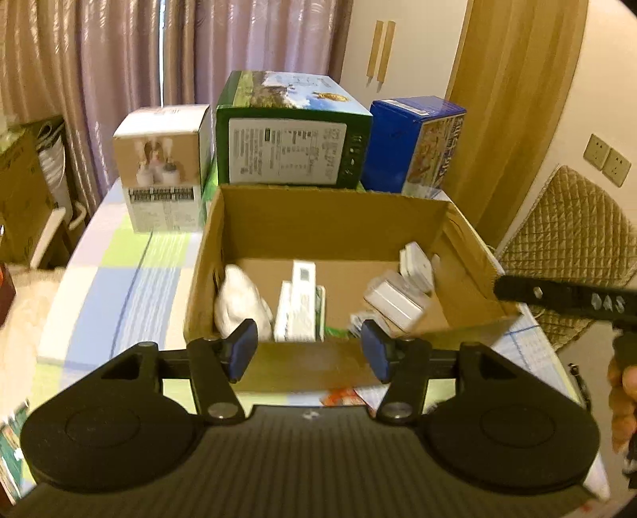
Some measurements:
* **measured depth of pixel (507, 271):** 88.9 cm.
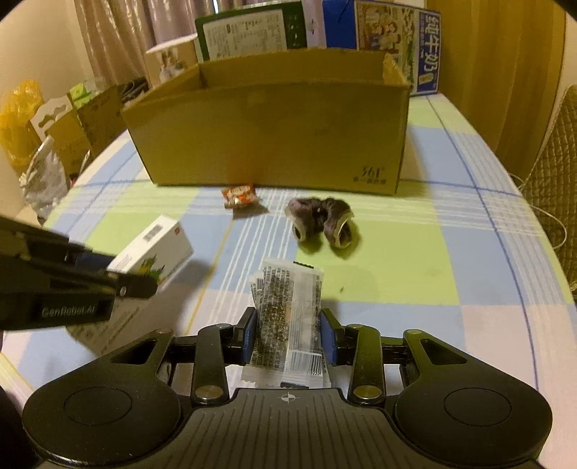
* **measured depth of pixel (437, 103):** 48.6 cm.
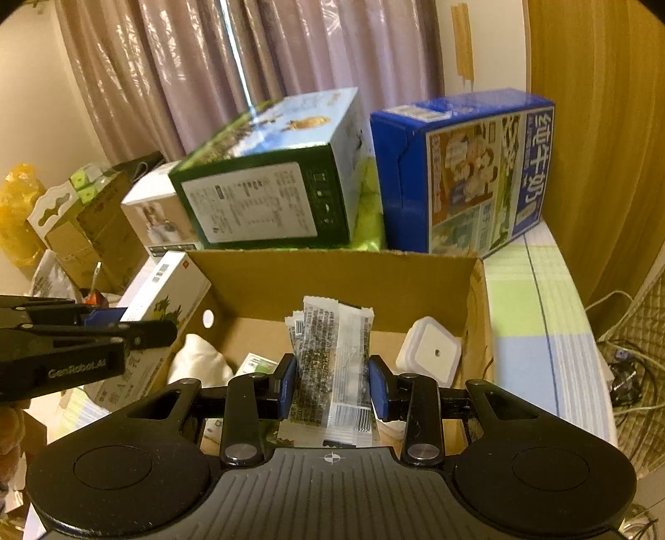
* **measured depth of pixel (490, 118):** 27.9 cm.
